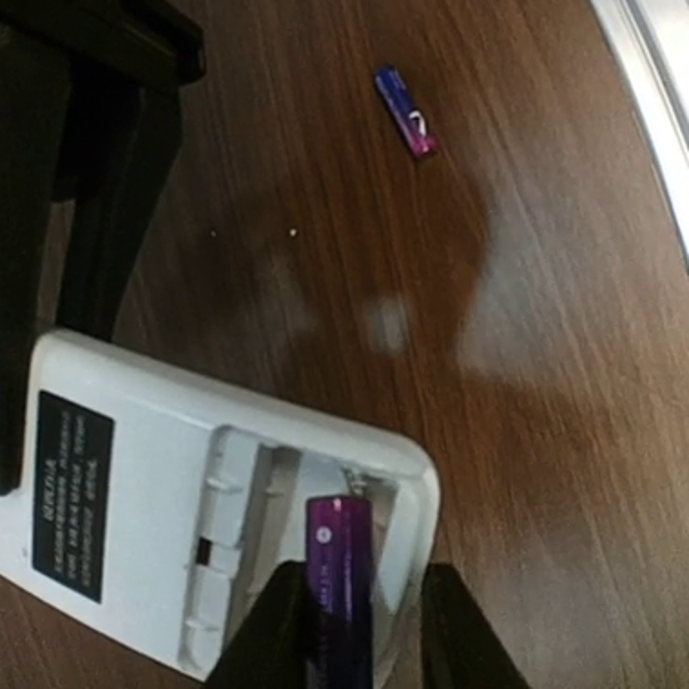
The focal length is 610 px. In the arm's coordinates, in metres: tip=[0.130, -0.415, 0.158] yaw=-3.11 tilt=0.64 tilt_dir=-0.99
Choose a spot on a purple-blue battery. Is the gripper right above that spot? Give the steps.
Purple-blue battery: at (338, 552)
Going straight down, the gripper lands at: (367, 589)
Error right in the image ≈ -0.001 m
Error up in the image ≈ 0.010 m
Image right, in the arm's axes = (cos(yaw), sin(yaw)) = (cos(-3.11), sin(-3.11)) = (-1.000, -0.032)
Image up, in the arm's axes = (-sin(yaw), cos(yaw)) = (0.032, -1.000)
Move = error right · image right + error up · image up = -0.001 · (-1.000, -0.032) + 0.010 · (0.032, -1.000) = (0.001, -0.010) m
Target = tip + move = (0.130, -0.415) + (0.001, -0.010) = (0.131, -0.425) m
Distance to move = √(0.001² + (-0.010)²) = 0.010 m
Lined up (within 0.02 m)? 0.010 < 0.02, so yes
